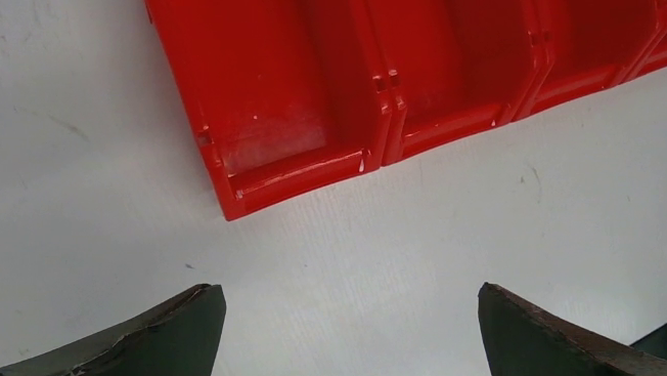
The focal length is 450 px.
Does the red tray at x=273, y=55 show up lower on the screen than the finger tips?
No
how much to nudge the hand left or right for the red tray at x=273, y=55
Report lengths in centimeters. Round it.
Left 6 cm
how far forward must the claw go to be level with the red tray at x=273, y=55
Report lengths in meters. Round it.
~0.23 m
